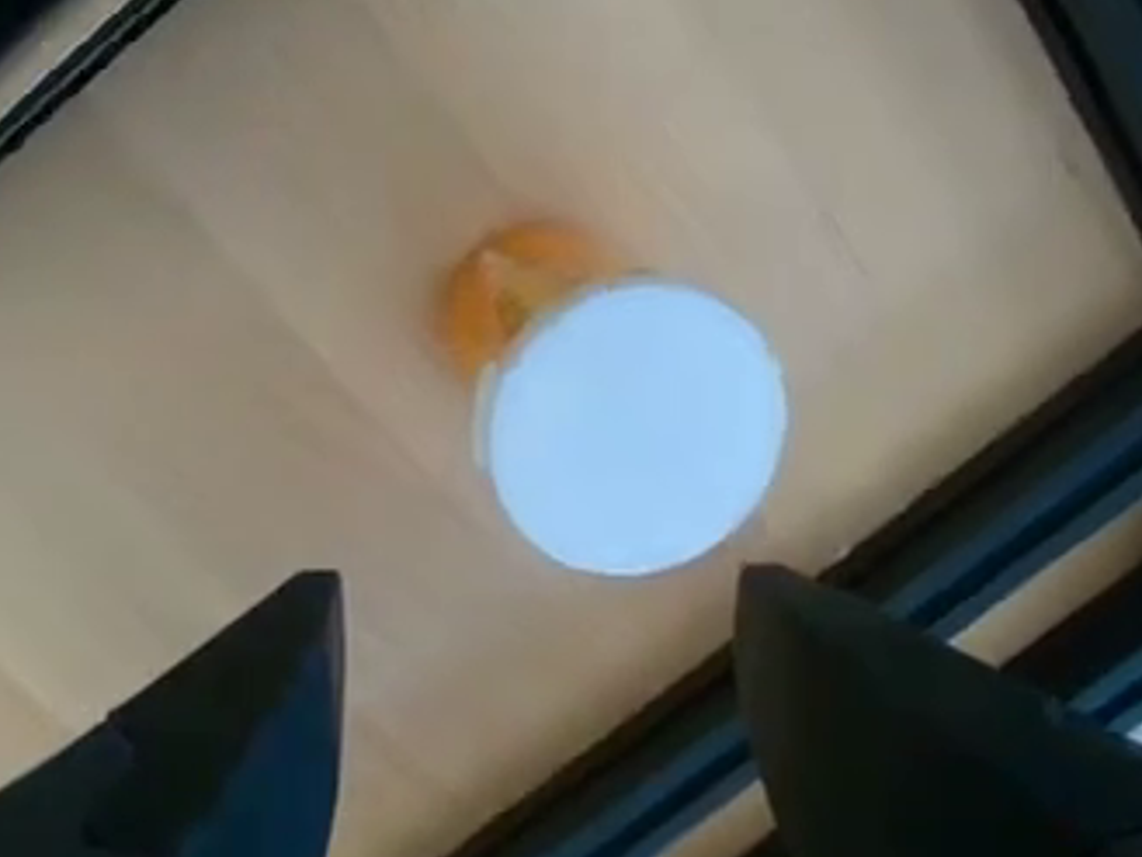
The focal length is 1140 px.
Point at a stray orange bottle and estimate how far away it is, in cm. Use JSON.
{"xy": [616, 428], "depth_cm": 15.6}
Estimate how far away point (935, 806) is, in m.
0.074
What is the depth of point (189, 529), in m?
0.230
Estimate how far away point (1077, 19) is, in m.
0.207
